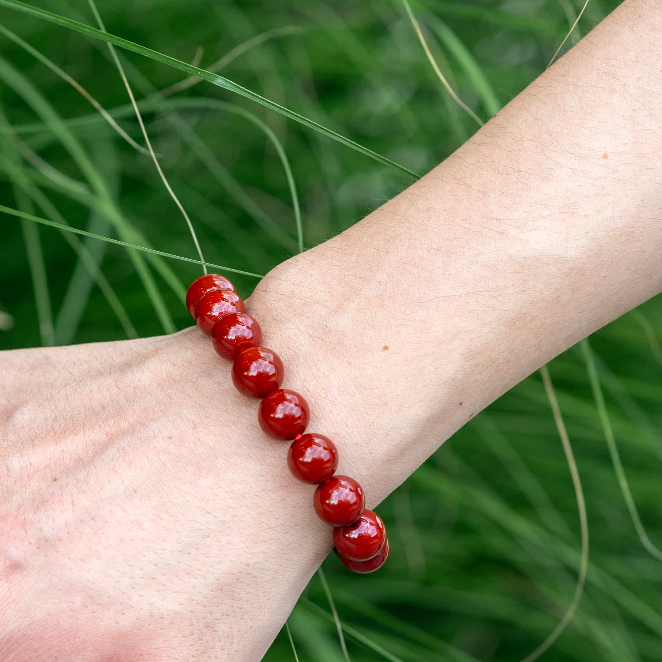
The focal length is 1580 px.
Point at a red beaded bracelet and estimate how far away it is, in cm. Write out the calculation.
Pixel: (287, 422)
Endpoints: (197, 278), (377, 569)
Span in the image = √((377 − 197)² + (569 − 278)²) = 342 px
Real span ≈ 7.2 cm
Depth = focal length × real span / span in the image = 1580 × 7.2 / 342 = 33.3 cm
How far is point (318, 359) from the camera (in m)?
0.34
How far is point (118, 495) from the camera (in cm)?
33.0
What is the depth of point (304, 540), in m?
0.34
